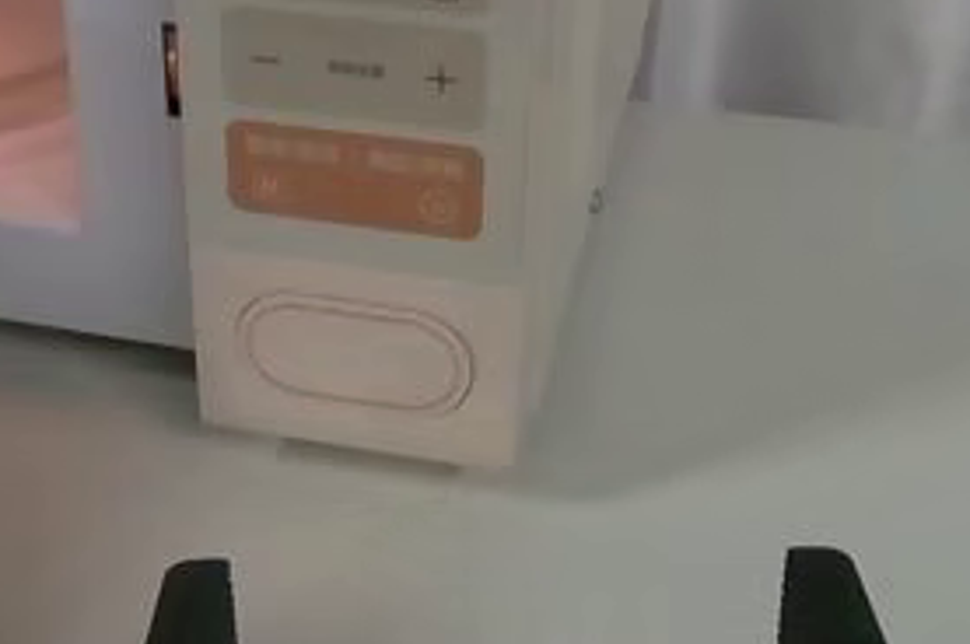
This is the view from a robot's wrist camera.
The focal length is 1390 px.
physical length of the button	57 millimetres
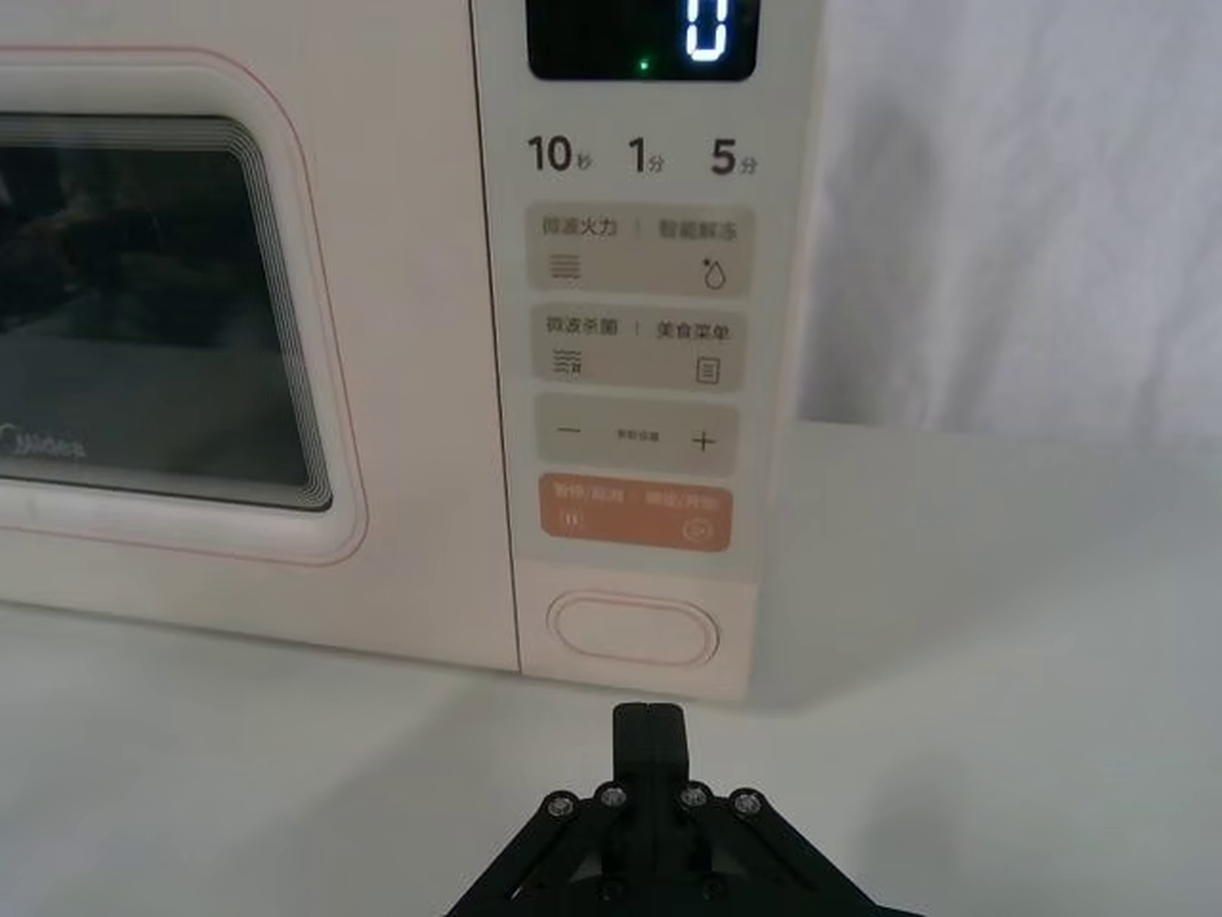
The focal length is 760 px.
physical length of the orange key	59 millimetres
